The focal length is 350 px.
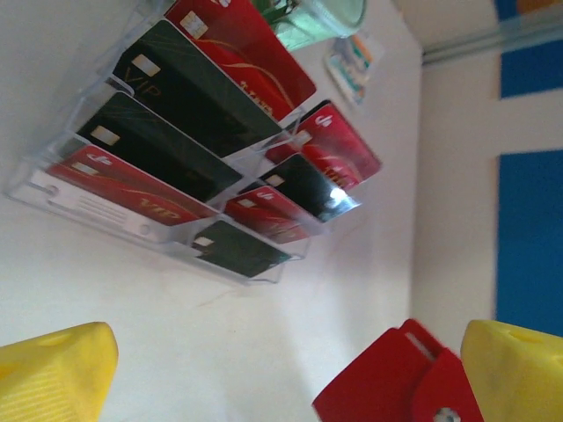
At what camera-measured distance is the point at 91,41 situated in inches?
8.26

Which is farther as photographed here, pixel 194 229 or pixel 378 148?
pixel 378 148

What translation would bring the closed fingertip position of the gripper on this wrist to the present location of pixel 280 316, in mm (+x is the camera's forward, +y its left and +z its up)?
(256, 3, -72)

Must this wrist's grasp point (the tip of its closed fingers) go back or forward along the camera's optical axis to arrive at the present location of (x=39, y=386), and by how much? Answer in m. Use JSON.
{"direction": "back", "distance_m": 0.026}

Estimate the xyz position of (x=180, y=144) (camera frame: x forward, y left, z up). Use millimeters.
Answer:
(185, 54, 35)

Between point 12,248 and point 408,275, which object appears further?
point 408,275

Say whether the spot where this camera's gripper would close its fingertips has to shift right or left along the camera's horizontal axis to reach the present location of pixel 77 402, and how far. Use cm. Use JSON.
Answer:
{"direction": "left", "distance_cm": 4.9}

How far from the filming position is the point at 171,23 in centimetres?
14.6

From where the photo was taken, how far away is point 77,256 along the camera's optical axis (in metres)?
0.20

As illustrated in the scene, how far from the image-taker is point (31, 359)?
0.234ft

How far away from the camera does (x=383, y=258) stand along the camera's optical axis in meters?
0.55

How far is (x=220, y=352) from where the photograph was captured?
11.38 inches

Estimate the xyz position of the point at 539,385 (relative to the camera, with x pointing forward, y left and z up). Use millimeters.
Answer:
(66, -49, -34)

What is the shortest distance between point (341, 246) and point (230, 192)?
0.25 meters

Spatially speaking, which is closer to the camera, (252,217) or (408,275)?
(252,217)

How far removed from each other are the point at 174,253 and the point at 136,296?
39mm

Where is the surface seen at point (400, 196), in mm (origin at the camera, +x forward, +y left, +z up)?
(600, -206, 24)

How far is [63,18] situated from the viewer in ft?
0.65

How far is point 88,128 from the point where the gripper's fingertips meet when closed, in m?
0.14

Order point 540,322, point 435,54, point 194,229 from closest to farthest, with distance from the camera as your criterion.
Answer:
point 194,229 < point 540,322 < point 435,54

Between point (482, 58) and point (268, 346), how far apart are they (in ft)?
2.34

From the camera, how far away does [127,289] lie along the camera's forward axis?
227 millimetres

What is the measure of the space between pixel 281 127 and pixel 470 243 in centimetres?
60.0

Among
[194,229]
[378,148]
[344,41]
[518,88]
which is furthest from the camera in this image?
[518,88]

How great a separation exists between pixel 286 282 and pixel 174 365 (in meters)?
0.14

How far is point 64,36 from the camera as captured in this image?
0.651ft
